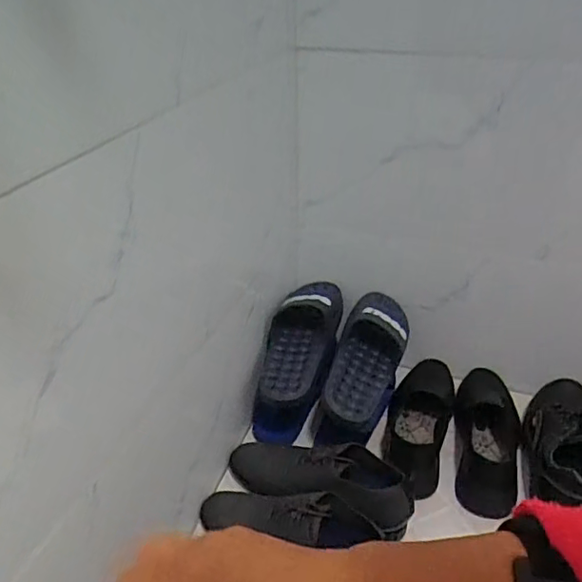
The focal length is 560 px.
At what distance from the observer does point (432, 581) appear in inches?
9.62

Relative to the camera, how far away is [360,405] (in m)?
0.881

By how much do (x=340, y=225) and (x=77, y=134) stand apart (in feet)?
2.003

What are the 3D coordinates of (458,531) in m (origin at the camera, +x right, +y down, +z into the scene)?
(0.257, 0.367, 0.850)

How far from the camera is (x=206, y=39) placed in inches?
28.73

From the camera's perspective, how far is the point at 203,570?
25.5cm

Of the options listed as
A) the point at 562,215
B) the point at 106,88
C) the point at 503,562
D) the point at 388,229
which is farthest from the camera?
the point at 388,229

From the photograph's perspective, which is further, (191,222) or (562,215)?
(191,222)

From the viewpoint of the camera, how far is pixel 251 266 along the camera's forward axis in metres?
1.136

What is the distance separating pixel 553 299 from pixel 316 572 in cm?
87.2

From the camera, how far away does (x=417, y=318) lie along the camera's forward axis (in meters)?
1.066

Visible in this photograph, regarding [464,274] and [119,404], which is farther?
[464,274]

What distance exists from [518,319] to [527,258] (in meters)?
0.113

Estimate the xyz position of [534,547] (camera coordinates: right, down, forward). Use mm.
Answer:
(109, 115, 249)

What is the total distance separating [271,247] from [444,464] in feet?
1.673

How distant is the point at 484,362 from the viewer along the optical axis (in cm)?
107.5

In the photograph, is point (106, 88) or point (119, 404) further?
point (119, 404)

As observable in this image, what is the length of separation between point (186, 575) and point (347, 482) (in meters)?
0.566

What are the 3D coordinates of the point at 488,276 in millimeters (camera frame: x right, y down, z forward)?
(372, -28, 1048)

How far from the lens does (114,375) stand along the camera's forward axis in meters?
0.969

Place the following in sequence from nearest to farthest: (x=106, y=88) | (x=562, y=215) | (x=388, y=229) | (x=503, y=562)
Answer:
(x=503, y=562) < (x=106, y=88) < (x=562, y=215) < (x=388, y=229)

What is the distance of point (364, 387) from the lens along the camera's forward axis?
90.9cm

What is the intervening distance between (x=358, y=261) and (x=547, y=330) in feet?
1.218
